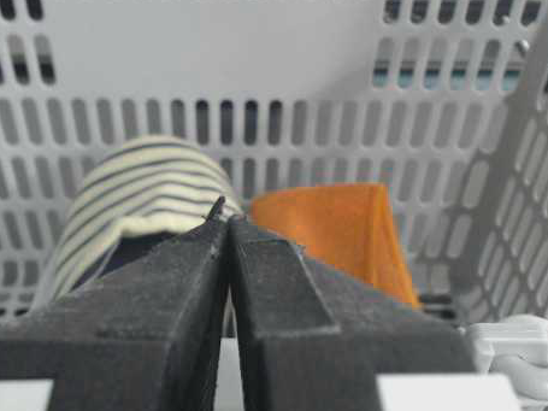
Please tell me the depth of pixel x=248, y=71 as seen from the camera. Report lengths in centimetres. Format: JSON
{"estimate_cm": 48.7}

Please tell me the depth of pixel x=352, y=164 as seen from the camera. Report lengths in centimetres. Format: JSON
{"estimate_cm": 52.9}

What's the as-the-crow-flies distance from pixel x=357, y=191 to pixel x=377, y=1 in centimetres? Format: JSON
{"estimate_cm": 11.4}

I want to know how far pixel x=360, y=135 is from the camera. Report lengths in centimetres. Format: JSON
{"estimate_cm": 51.8}

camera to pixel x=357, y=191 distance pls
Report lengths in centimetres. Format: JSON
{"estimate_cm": 46.2}

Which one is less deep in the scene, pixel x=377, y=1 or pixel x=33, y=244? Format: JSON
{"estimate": "pixel x=377, y=1"}

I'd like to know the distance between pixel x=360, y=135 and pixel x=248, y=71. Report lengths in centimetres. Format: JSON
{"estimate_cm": 8.9}

